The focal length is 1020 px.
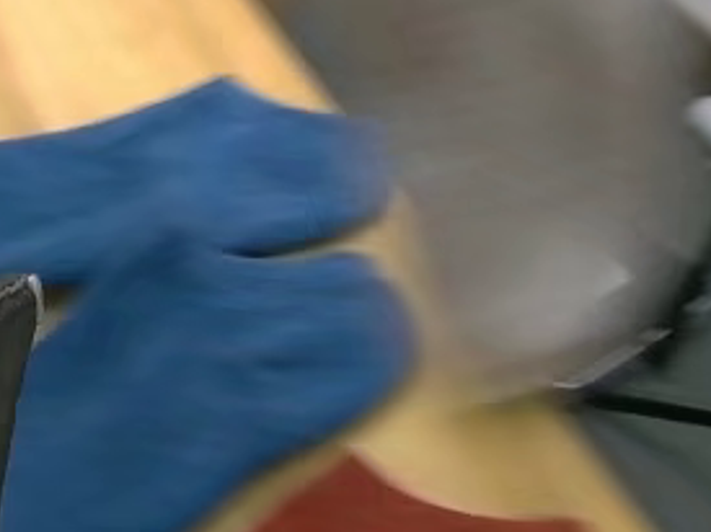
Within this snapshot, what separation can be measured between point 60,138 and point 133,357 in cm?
11.0

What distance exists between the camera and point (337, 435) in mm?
303

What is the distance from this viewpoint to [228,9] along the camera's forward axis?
0.44 meters

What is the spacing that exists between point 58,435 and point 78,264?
0.07 m

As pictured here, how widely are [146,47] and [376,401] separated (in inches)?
7.73

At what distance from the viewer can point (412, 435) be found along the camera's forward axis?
11.88 inches

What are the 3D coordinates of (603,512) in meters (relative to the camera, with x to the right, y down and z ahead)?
(0.067, 0.067, 0.284)

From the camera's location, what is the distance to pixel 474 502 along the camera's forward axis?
0.29 m

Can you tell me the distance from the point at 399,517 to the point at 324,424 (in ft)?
0.12

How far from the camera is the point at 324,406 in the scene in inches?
11.86

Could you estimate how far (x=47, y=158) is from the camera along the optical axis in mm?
362

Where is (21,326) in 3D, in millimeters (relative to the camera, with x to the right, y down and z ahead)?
(-33, 6, 98)

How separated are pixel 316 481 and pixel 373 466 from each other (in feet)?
0.05

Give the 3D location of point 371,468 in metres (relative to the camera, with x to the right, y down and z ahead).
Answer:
(0.004, 0.057, 0.289)

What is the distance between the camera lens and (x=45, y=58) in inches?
16.21

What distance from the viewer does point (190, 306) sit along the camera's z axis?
31.8 cm

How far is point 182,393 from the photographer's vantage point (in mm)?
298
